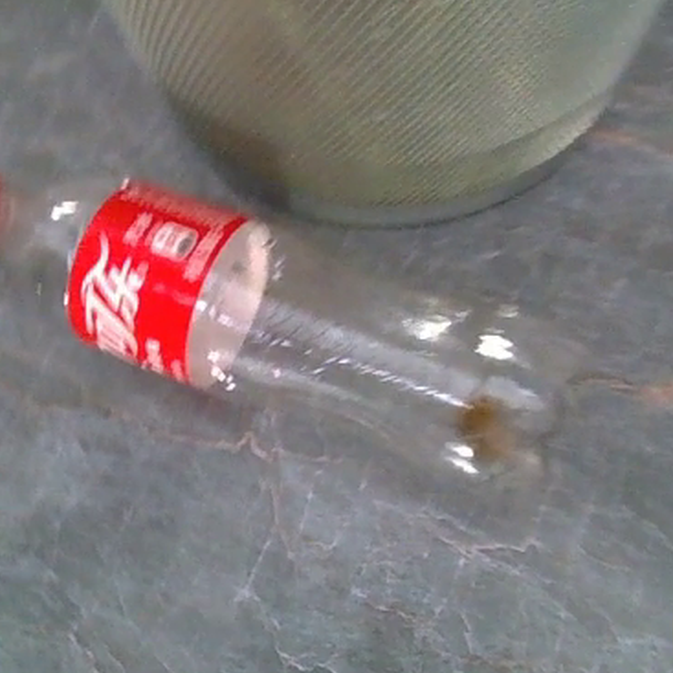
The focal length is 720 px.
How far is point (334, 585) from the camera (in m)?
0.245
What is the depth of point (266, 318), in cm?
23.7
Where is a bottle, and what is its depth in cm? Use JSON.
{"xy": [197, 292], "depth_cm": 22.2}
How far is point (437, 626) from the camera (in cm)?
23.8
